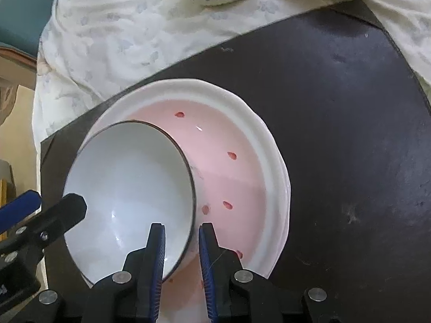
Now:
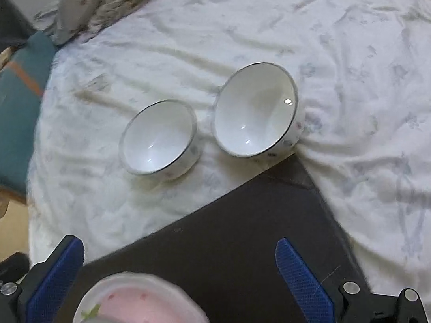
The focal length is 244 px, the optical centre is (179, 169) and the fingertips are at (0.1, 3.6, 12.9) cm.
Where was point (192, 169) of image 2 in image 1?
out of view
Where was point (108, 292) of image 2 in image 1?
[140, 105]
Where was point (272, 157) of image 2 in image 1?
out of view
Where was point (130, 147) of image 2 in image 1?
out of view
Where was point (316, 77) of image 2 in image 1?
out of view
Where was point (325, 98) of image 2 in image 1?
out of view
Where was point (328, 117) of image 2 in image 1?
out of view
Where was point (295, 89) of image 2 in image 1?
out of view
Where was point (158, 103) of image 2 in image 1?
out of view
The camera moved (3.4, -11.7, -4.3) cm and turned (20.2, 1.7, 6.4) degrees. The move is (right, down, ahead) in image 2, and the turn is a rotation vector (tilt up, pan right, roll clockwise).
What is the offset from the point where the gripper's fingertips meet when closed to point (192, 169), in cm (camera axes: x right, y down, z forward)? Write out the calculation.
Same point in image 1: out of view, so can't triangulate
Depth by eye ≈ 32.7 cm
Right of the camera ≈ 1.6 cm
Down from the camera ≈ -0.1 cm
From the fingertips = (right, down, depth) - fingertips = (1.6, -0.1, 32.7) - (0.1, 3.6, 12.9) = (1.5, -3.7, 19.8) cm
Would closing now pinch that exact spot? no
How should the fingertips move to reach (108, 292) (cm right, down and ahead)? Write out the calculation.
Same point in image 1: (140, 105)
Lens distortion: too large to triangulate
Depth by eye ≈ 26.1 cm
Right of the camera ≈ -8.7 cm
Down from the camera ≈ 15.0 cm
From the fingertips = (right, down, depth) - fingertips = (-8.7, 15.0, 26.1) - (0.1, 3.6, 12.9) = (-8.8, 11.4, 13.2) cm
Would closing now pinch that exact spot? no
